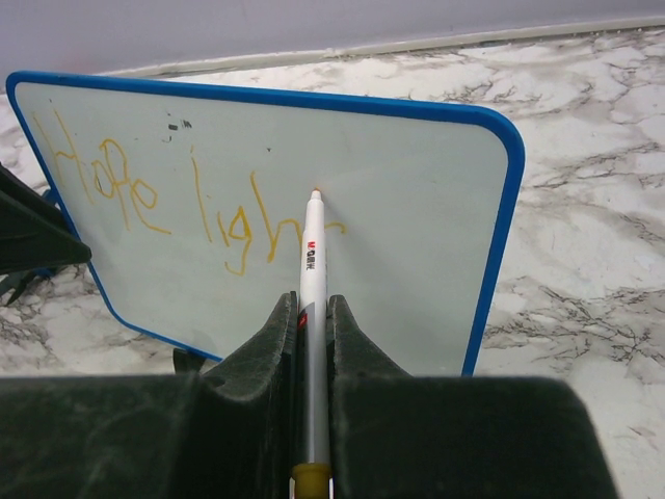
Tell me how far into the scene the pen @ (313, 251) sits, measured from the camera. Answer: 15.7 cm
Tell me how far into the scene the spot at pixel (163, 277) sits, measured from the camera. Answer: 29.1 cm
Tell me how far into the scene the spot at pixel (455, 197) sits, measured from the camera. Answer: 16.8 cm
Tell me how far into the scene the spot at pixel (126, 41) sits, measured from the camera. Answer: 61.1 cm
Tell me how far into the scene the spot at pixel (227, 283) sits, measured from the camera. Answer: 26.6 cm
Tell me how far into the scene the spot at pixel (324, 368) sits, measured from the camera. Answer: 10.9 cm
